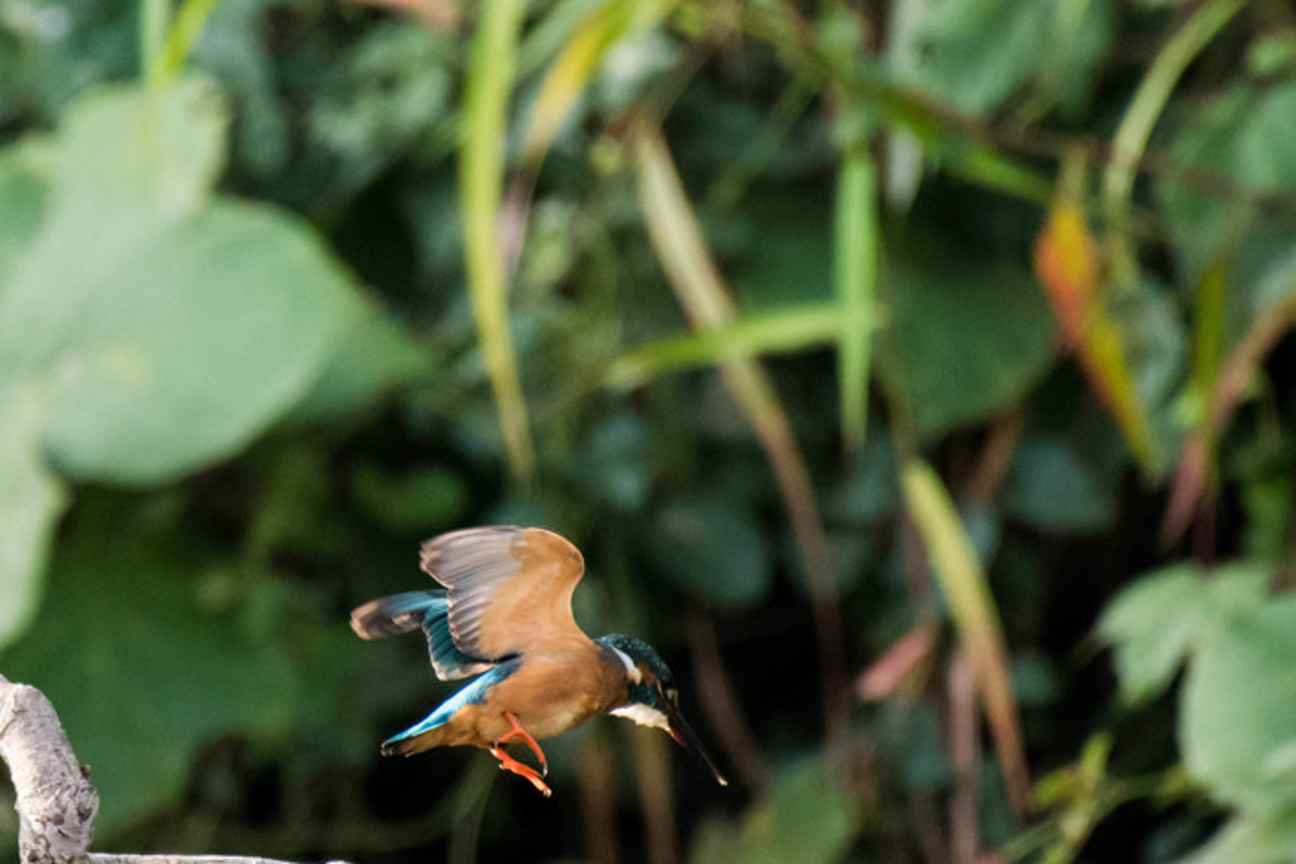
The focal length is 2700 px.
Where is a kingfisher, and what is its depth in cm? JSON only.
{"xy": [520, 650], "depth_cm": 109.1}
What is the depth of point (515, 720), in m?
1.07
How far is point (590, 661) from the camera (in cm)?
107.9
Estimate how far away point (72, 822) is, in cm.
123.4
